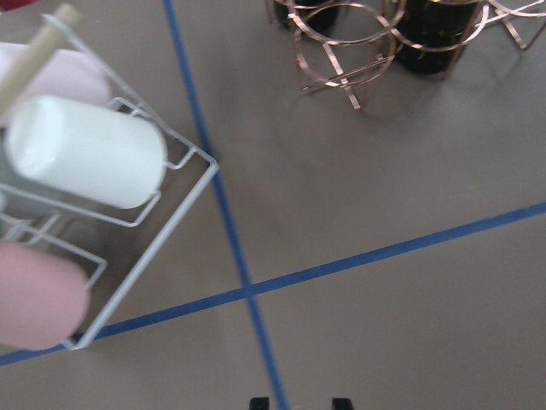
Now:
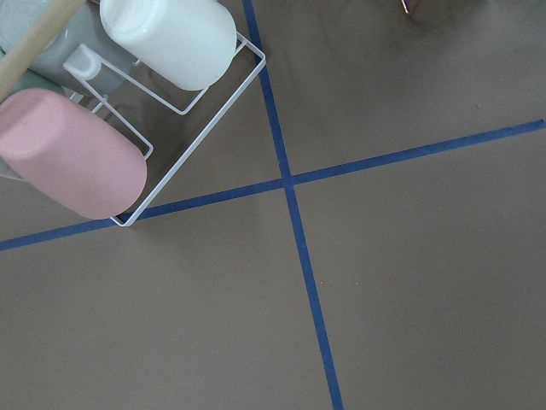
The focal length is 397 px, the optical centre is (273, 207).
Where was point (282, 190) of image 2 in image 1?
[244, 300]
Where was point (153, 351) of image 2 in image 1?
out of view
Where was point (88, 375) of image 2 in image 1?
out of view
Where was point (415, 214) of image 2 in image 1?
[391, 322]
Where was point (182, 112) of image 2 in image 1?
[132, 224]
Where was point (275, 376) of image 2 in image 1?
out of view
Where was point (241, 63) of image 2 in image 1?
[193, 169]
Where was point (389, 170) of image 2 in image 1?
[357, 273]
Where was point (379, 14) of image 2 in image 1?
[333, 111]
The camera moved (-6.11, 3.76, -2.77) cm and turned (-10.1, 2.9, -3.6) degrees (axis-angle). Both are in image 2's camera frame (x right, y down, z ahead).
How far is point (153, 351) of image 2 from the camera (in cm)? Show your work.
Match in image 1: out of view, so can't triangulate
Estimated depth ~ 40.5 cm
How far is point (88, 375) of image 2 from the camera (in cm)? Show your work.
Match in image 1: out of view, so can't triangulate
Estimated depth ~ 40.6 cm
